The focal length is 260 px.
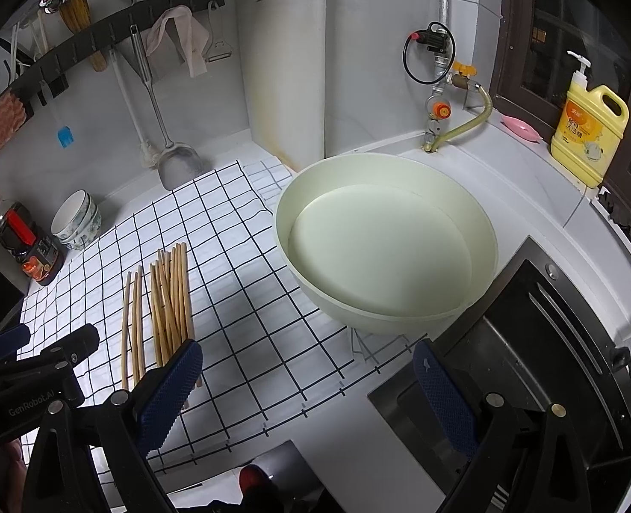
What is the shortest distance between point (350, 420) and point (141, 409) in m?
0.238

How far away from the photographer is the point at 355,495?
0.598ft

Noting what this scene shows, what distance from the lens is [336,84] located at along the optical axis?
35.4cm

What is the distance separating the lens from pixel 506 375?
0.255 meters

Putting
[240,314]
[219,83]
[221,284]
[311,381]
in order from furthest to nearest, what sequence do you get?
1. [219,83]
2. [221,284]
3. [240,314]
4. [311,381]

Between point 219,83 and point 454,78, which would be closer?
point 454,78

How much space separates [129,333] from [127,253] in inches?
6.59

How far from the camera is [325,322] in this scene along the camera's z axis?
0.309 meters

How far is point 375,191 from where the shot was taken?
41.9 centimetres

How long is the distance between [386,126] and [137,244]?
537 millimetres

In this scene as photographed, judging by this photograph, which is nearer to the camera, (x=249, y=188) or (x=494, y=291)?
(x=494, y=291)

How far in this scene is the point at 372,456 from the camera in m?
0.210

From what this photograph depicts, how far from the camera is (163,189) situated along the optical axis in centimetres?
51.5

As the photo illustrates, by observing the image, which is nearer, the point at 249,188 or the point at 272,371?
the point at 272,371

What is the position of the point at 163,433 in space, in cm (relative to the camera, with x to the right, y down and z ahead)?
(-5.2, 5.9, 6.3)

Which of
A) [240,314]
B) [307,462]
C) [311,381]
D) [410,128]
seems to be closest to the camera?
[307,462]

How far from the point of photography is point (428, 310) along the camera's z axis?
0.288 metres

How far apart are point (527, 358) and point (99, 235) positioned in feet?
2.663

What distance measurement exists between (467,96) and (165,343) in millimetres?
716

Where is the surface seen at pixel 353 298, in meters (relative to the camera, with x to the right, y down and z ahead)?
(0.045, 0.049, 0.304)

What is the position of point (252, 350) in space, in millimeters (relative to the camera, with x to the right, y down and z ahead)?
(-74, 110, 289)

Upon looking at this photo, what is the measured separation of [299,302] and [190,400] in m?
0.182

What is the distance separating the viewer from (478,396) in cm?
6.5
